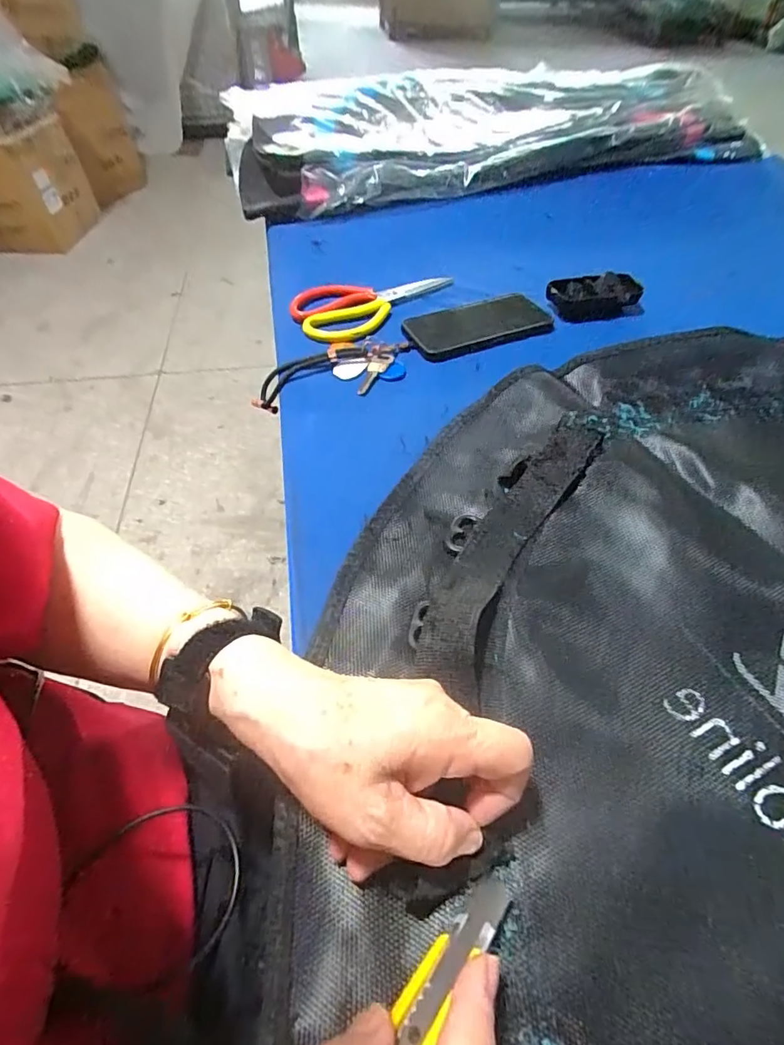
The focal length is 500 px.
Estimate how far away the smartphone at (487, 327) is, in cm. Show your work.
Edge pixels: (410, 343), (543, 309)
Actual size across the line of sight ≈ 15.7 cm
Size in pixels = √((543 − 410)² + (343 − 309)²) = 137 px
Depth = focal length × actual size / size in pixels = 500 × 15.7 / 137 = 57.3 cm
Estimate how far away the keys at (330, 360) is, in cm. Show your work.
Edge pixels: (264, 381), (411, 349)
Actual size across the line of sight ≈ 15.9 cm
Size in pixels = √((411 − 264)² + (381 − 349)²) = 150 px
Depth = focal length × actual size / size in pixels = 500 × 15.9 / 150 = 53.0 cm
